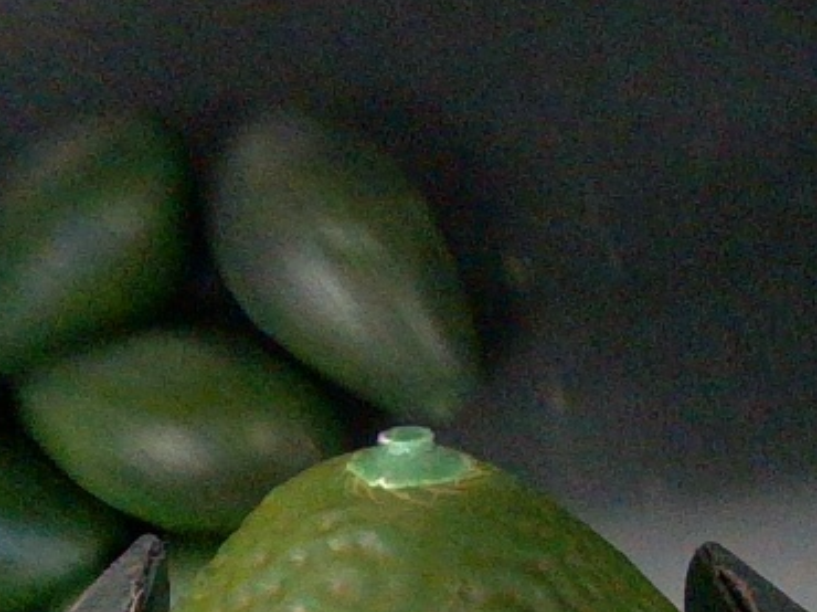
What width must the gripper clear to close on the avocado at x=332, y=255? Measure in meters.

Something like 0.055 m.

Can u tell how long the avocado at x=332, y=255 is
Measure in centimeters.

That's around 9.2 cm.

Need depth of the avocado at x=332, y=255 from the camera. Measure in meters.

Somewhere near 0.220 m.

